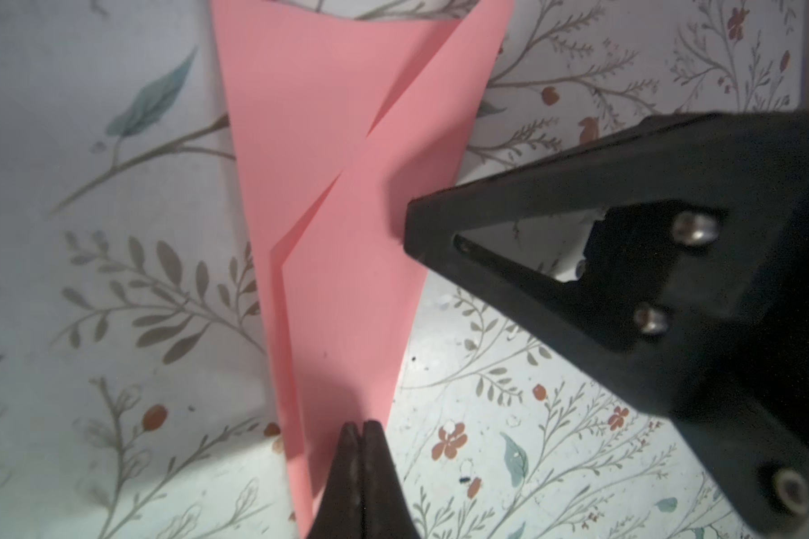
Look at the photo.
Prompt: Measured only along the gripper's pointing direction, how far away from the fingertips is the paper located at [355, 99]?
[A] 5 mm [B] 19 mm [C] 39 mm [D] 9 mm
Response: C

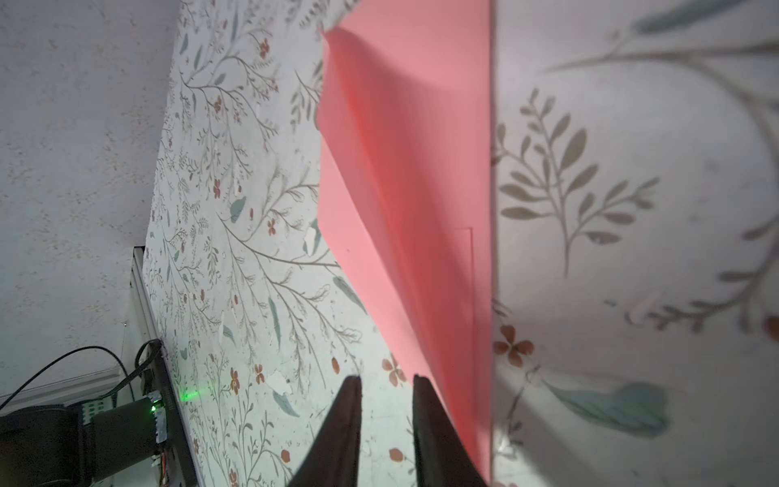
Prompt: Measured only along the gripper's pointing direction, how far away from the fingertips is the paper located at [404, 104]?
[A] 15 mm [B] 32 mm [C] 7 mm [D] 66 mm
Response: D

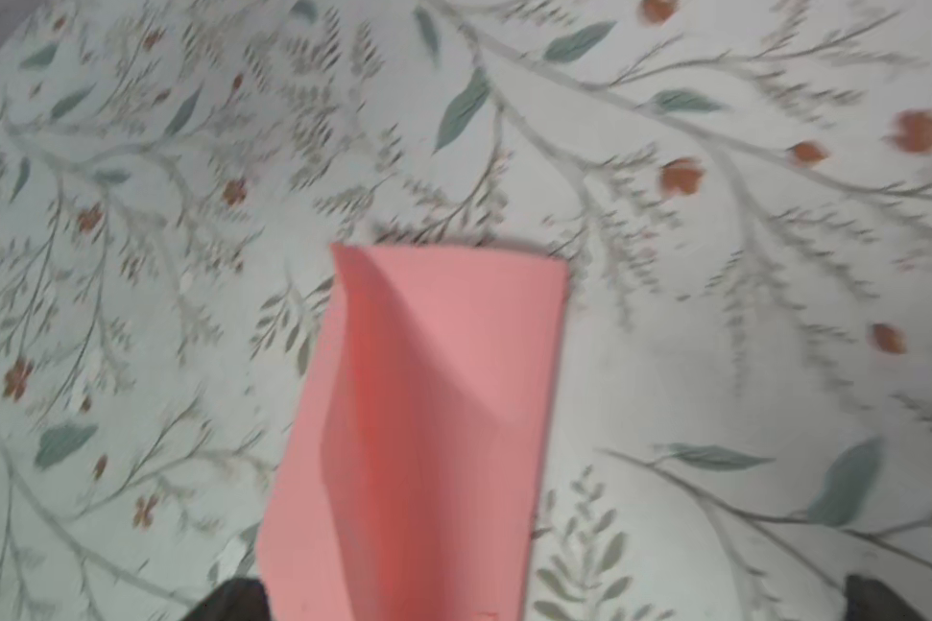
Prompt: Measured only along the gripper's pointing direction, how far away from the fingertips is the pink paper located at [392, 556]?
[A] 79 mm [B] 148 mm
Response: A

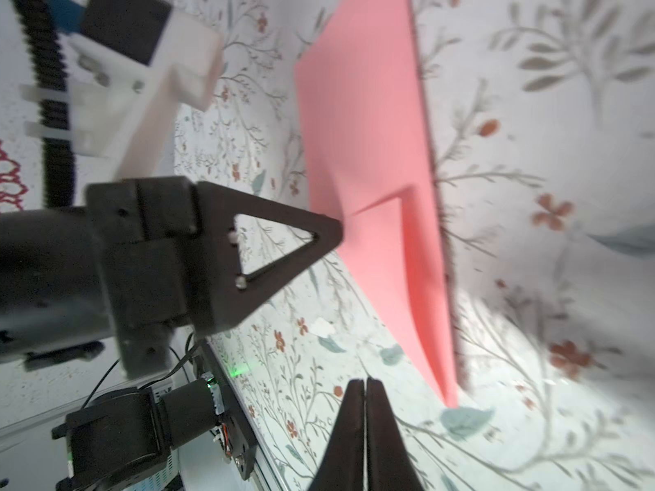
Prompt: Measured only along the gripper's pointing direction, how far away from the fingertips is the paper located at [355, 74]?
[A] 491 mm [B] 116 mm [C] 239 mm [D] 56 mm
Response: B

